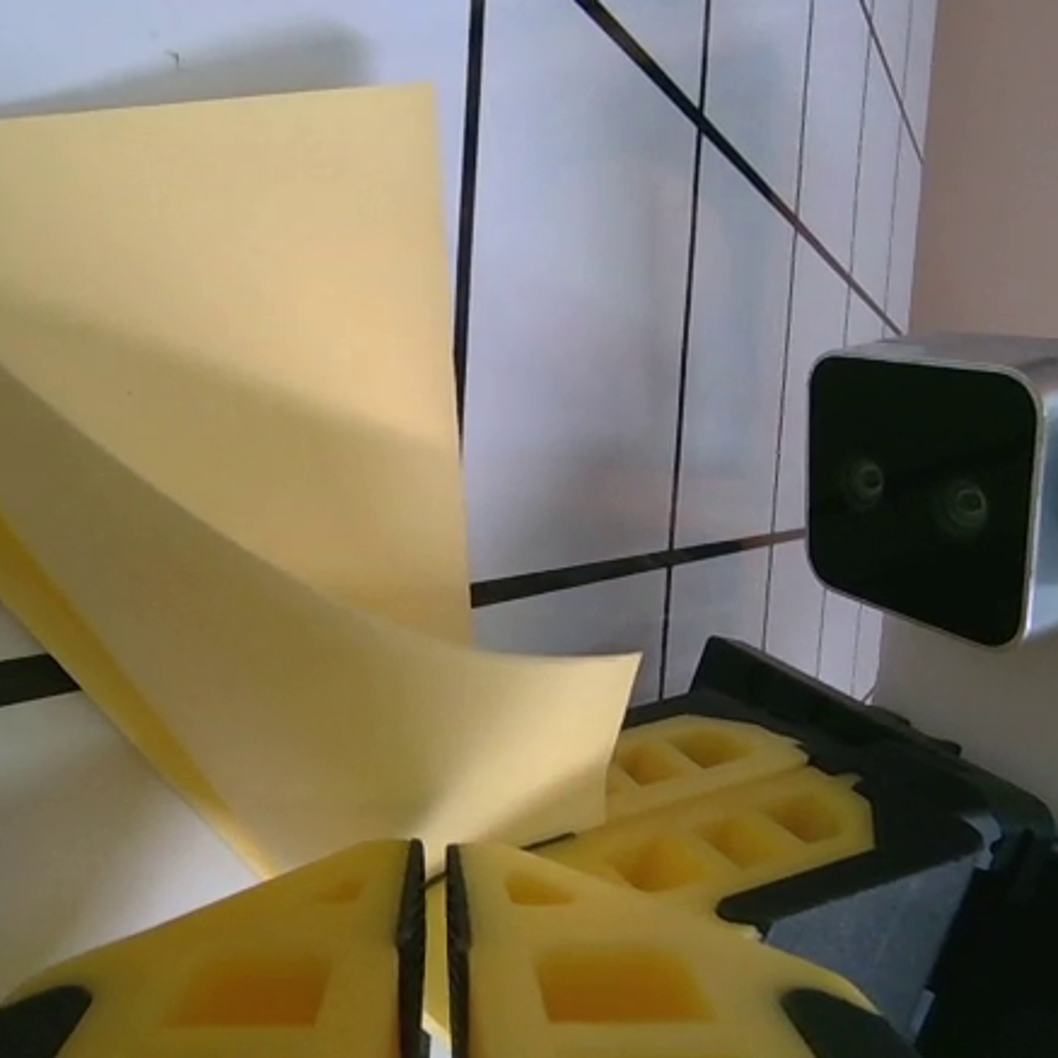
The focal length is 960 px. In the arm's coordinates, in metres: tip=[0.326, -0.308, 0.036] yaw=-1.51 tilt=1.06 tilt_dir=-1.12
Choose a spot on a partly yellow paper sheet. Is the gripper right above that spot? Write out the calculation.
Partly yellow paper sheet: pixel (134, 344)
Going straight down, the gripper lands at: (278, 838)
Gap right in the picture ≈ -0.014 m
Gap up in the picture ≈ 0.053 m
Picture right, in the arm's axes = (cos(yaw), sin(yaw)) = (cos(-1.51), sin(-1.51)) = (0.061, -0.998)
Picture up, in the arm's axes = (-sin(yaw), cos(yaw)) = (0.998, 0.061)
Move = gap right · picture right + gap up · picture up = -0.014 · (0.061, -0.998) + 0.053 · (0.998, 0.061) = (0.052, 0.017) m
New position = tip + move = (0.326, -0.308) + (0.052, 0.017) = (0.378, -0.291) m
Distance to move = √(0.052² + 0.017²) = 0.055 m
Lined up (within 0.02 m)? 0.055 ≥ 0.02, so no
